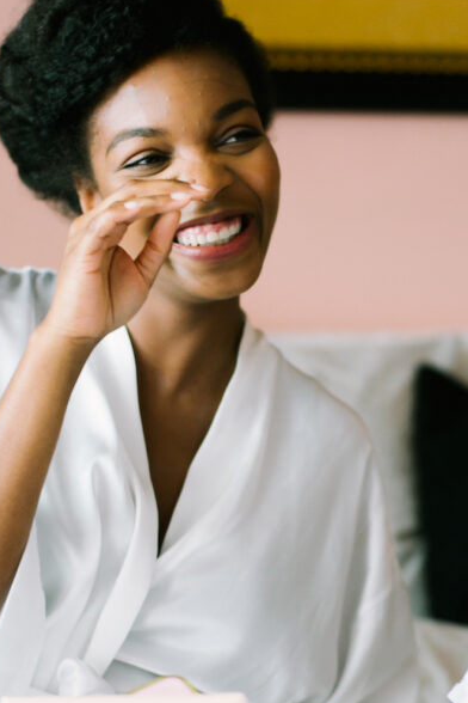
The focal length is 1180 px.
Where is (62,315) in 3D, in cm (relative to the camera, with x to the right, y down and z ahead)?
(-18, -4, 123)

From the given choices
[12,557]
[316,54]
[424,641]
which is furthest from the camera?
[316,54]

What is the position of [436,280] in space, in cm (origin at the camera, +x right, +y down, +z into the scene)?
(44, -15, 253)

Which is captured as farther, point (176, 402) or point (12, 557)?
point (176, 402)

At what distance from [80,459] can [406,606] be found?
0.47 m

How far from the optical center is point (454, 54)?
249 cm

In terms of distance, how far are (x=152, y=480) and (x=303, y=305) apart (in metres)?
1.11

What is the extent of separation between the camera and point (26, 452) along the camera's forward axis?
3.82 ft

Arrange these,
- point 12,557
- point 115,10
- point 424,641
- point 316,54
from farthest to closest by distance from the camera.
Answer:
point 316,54, point 424,641, point 115,10, point 12,557

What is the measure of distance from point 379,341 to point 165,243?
943mm

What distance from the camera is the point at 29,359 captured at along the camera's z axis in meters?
1.21

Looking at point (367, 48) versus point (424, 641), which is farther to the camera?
point (367, 48)

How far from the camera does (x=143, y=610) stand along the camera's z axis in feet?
4.32

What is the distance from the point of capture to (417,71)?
2.48 metres

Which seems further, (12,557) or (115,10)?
(115,10)

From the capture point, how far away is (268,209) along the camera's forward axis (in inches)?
56.6

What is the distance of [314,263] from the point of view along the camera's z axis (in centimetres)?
246

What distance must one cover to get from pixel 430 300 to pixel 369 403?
19.4 inches

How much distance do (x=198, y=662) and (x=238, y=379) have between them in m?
0.35

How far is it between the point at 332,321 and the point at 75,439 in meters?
1.19

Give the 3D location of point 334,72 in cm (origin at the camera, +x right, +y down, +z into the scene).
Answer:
(21, -57, 243)

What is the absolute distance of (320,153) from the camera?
2444mm

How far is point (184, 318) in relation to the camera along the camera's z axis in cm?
145
